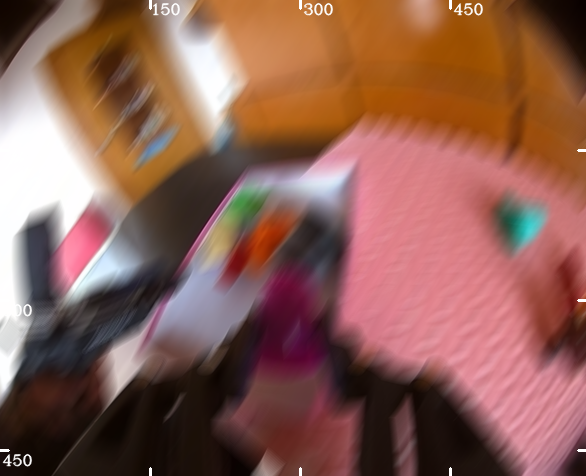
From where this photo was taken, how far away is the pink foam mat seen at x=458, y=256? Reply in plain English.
The pink foam mat seen at x=458, y=256 has a depth from the camera of 18.8 centimeters.

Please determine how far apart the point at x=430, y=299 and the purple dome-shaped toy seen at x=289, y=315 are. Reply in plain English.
The direct distance between the point at x=430, y=299 and the purple dome-shaped toy seen at x=289, y=315 works out to 14.6 centimeters.

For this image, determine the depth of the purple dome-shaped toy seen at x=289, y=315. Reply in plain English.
The depth at the purple dome-shaped toy seen at x=289, y=315 is 10.7 centimeters.

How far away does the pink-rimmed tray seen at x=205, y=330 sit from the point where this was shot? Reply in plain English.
The pink-rimmed tray seen at x=205, y=330 appears at a camera distance of 21.9 centimeters.

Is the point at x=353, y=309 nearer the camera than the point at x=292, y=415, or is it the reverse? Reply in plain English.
In the depth comparison of the point at x=353, y=309 and the point at x=292, y=415, the closer one is the point at x=292, y=415.

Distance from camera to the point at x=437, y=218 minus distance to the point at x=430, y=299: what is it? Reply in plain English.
The depth gap between the point at x=430, y=299 and the farther point at x=437, y=218 is 5.3 centimeters.

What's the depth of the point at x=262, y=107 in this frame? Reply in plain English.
From the lens, the point at x=262, y=107 is about 62.2 centimeters away.

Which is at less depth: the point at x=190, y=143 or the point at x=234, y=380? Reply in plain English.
Of the point at x=234, y=380 and the point at x=190, y=143, the one nearer the lens is the point at x=234, y=380.

